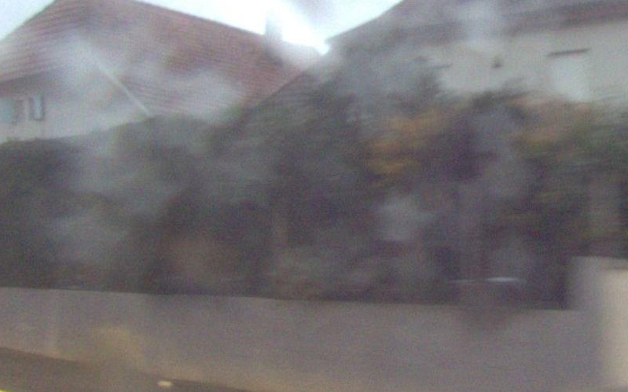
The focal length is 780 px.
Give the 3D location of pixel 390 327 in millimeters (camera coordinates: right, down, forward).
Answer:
(660, 1106, 6741)

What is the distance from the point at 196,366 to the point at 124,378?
1.35m

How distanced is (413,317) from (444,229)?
67.5 inches

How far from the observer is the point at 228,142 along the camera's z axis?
8568mm

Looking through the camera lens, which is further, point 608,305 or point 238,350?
point 238,350

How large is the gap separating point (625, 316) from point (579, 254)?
69cm

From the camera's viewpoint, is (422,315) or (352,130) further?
(352,130)

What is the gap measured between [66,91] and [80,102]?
0.74 meters

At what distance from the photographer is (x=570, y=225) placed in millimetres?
5863

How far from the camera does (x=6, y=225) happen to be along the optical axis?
13041 millimetres

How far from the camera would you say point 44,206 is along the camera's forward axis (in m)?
12.3

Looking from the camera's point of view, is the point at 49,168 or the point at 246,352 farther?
the point at 49,168

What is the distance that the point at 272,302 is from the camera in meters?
8.17

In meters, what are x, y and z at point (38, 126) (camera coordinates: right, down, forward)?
(-8.52, -2.09, 27.12)

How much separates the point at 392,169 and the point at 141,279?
15.0 ft

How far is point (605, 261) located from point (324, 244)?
131 inches

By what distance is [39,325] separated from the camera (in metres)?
12.4

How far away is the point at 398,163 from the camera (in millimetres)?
7106

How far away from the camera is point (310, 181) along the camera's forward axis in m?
8.74

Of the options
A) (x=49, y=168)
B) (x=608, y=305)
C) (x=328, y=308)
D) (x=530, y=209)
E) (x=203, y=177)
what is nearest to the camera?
(x=608, y=305)

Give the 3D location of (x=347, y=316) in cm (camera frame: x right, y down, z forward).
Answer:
(31, 107, 724)

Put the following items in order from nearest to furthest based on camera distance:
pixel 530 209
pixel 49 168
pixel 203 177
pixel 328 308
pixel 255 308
pixel 530 209
pixel 328 308
pixel 255 308
pixel 203 177
pixel 49 168

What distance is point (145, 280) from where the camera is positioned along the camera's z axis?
33.3 feet
